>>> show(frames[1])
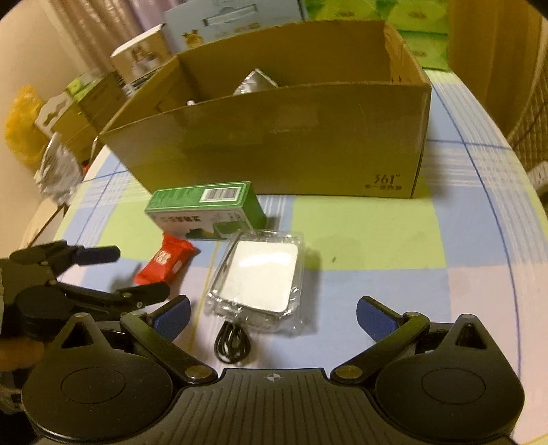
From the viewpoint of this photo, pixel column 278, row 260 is nineteen centimetres away.
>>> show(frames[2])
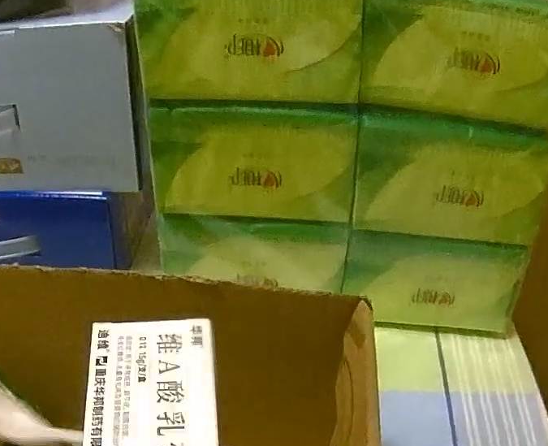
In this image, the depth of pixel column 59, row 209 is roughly forty-two centimetres.
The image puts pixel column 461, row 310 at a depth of forty-four centimetres.
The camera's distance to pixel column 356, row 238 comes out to forty-one centimetres.
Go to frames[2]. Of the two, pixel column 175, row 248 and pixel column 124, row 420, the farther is pixel column 175, row 248.
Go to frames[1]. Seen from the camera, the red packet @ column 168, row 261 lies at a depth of twenty-four centimetres.
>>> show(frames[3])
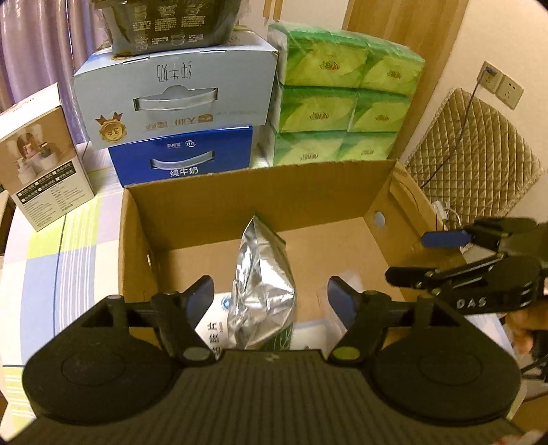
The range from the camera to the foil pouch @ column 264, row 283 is twenty-six centimetres.
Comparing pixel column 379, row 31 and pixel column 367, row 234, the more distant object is pixel column 379, row 31.
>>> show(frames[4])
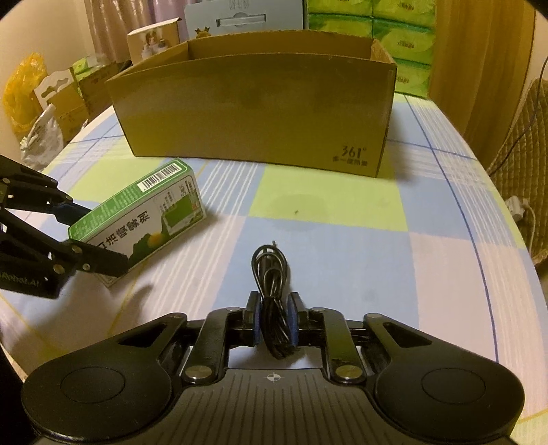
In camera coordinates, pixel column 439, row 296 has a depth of seventeen centimetres.
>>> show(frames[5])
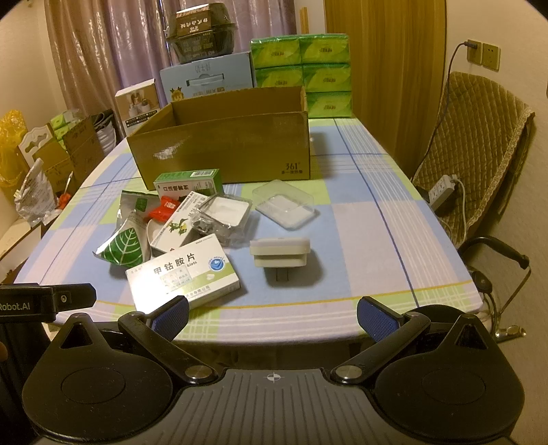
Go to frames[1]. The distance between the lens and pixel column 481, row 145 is twenty-four centimetres.
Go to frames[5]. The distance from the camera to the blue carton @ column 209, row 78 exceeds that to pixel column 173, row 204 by twenty-two centimetres.
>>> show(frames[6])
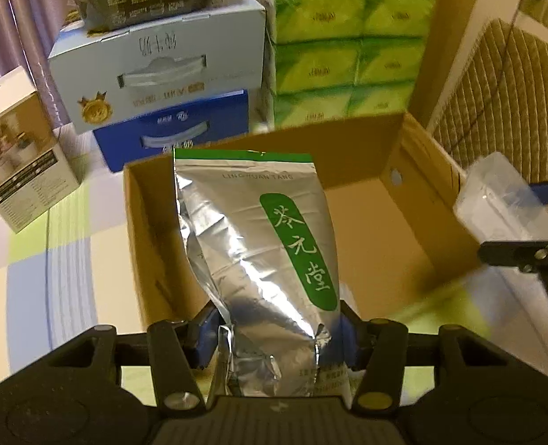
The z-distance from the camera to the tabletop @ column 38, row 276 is thirty-six centimetres.
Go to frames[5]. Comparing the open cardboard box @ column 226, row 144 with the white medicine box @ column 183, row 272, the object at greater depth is the open cardboard box.
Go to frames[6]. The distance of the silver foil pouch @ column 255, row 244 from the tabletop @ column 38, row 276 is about thirty-nine centimetres.
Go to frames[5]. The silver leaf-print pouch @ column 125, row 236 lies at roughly thirty-two centimetres from the camera.
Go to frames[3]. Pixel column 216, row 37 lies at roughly twenty-seven centimetres from the camera.
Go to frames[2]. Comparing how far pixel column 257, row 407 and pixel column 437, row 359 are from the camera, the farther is pixel column 437, row 359.
